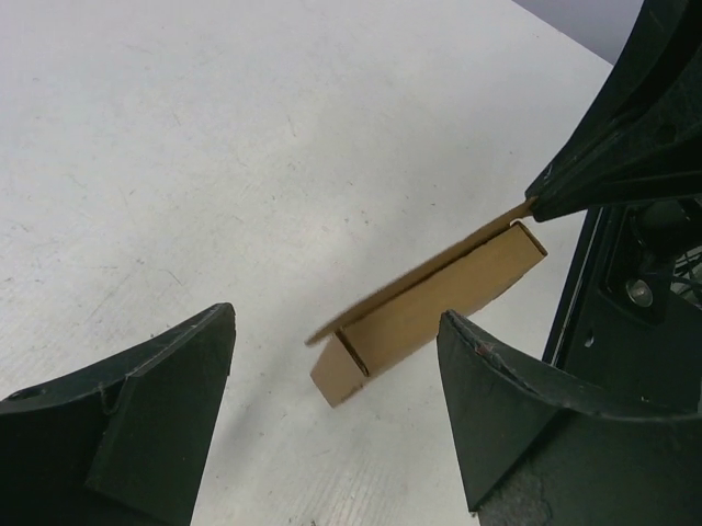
Q: my fingertips and the box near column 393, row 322: how far apart?
a. 152 millimeters
b. 35 millimeters
c. 93 millimeters
d. 57 millimeters
A: d
